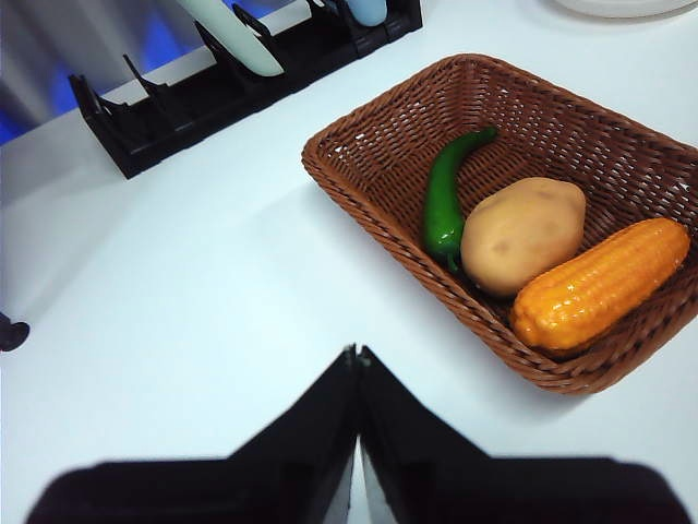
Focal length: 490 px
Any corn in view? Format: JSON
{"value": true}
Locate a potato with one point. Format: JSON
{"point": [522, 231]}
How far does the camera sit from the green chili pepper? Answer in meters. No need to be exact. Format: JSON
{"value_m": 0.37}
Compute the depth of the white desk located at 197,284 in camera coordinates. Answer in meters. No need to be exact. Format: JSON
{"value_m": 0.43}
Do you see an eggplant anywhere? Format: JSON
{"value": false}
